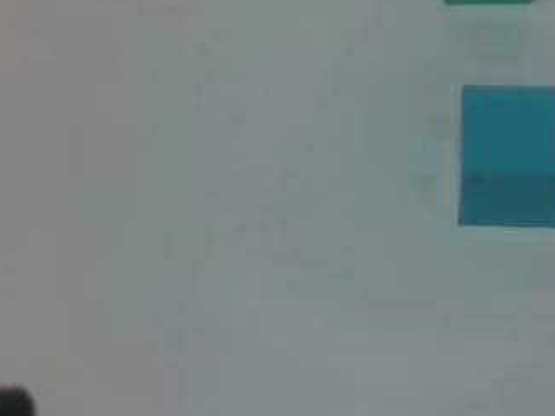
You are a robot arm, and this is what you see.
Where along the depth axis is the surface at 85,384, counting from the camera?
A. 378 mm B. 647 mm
A
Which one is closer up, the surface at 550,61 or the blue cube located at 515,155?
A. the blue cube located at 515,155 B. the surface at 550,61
A
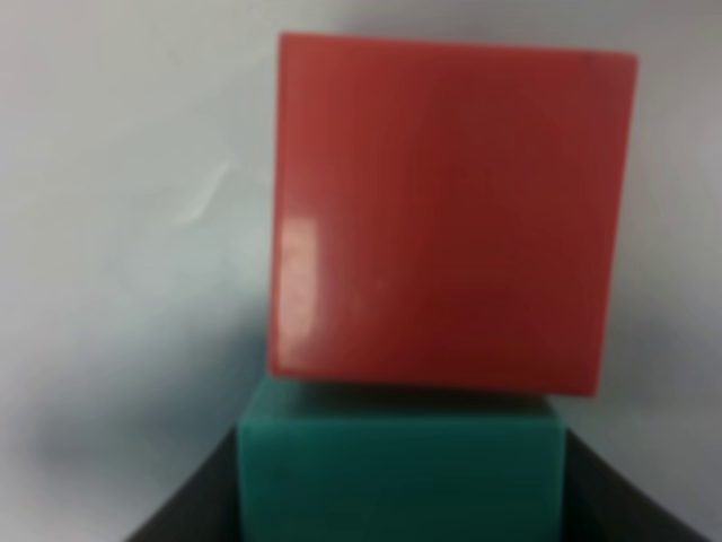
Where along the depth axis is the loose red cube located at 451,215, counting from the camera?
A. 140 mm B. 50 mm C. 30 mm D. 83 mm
D
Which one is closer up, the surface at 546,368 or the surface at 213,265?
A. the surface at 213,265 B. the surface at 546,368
B
